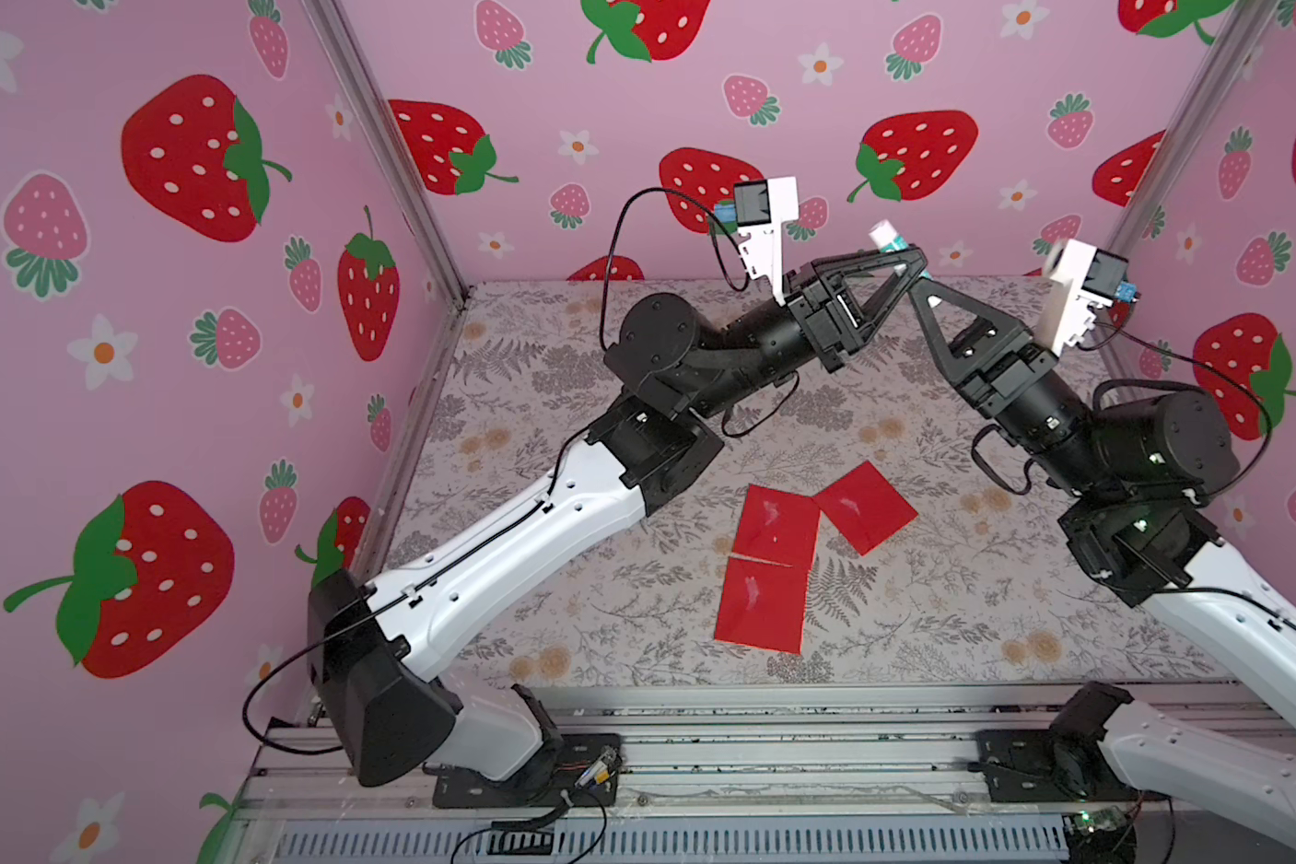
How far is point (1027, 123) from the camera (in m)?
1.031
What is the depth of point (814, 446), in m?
1.030
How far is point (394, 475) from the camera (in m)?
1.051
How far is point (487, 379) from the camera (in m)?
1.109
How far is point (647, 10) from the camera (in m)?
0.902
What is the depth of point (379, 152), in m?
1.009
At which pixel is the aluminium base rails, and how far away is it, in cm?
(725, 776), 76.4 cm
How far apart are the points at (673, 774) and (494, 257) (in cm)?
87.7
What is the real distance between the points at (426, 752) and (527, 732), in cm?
19.1
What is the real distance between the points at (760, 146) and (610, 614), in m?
0.719
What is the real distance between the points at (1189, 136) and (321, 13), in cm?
121.5
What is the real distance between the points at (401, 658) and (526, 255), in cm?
91.6
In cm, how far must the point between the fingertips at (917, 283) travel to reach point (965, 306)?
4.0
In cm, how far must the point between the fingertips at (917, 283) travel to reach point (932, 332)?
4.1
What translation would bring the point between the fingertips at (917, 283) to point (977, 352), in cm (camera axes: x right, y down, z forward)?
3.9, 5.2, -1.6
